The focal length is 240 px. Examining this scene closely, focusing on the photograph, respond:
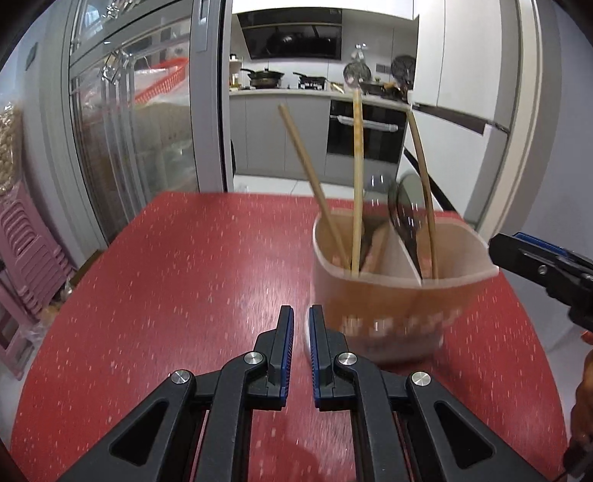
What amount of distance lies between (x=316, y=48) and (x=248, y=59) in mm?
684

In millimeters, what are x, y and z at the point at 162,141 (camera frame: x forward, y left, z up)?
(580, 399, 299)

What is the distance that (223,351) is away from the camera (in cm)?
22.0

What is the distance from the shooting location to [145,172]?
23.56 inches

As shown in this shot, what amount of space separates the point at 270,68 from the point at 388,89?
116.2cm

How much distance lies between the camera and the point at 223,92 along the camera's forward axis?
42.4cm

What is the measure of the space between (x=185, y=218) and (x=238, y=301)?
242 mm

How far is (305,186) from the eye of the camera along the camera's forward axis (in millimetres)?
1910

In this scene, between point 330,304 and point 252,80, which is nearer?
point 330,304

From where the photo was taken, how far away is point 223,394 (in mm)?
59

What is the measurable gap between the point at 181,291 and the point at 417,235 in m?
0.29

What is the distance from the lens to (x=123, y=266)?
1.028 ft

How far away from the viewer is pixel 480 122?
0.41 metres

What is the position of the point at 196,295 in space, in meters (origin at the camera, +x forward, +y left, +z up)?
(0.279, 0.129, -0.069)

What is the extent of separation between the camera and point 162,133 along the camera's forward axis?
56.8 cm

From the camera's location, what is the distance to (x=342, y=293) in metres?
0.14

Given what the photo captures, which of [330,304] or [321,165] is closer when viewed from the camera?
[330,304]

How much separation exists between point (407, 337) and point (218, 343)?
191mm

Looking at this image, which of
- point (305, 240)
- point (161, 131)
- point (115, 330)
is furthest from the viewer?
point (161, 131)

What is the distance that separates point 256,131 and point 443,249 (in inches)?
75.51

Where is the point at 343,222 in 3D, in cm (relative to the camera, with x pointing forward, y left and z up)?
(18.7, -3.8, 1.5)

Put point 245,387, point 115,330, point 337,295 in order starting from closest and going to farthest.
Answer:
point 245,387 → point 337,295 → point 115,330

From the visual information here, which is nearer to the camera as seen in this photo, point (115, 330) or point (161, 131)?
point (115, 330)
